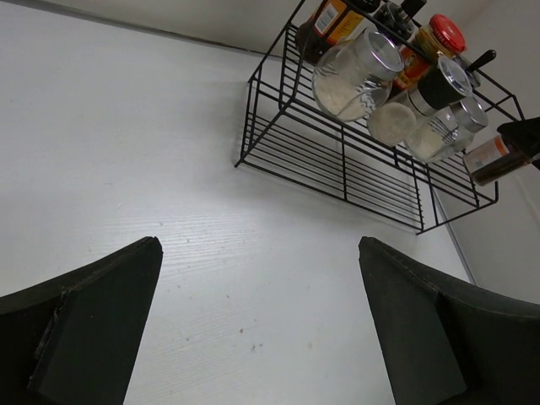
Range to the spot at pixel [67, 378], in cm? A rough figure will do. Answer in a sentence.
The depth of the spot at pixel [67, 378] is 8 cm.
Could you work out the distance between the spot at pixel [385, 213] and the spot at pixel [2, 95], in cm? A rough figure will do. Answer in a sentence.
The actual distance between the spot at pixel [385, 213] and the spot at pixel [2, 95] is close to 63 cm.
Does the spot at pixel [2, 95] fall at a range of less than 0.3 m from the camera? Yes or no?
no
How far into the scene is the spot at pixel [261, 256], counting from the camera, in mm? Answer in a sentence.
The spot at pixel [261, 256] sits 482 mm from the camera.
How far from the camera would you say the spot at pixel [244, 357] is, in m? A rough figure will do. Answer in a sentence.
In camera coordinates, the spot at pixel [244, 357] has a depth of 0.41 m.
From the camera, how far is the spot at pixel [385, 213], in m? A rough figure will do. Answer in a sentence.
Along the camera's viewing axis, the spot at pixel [385, 213] is 0.66 m out.
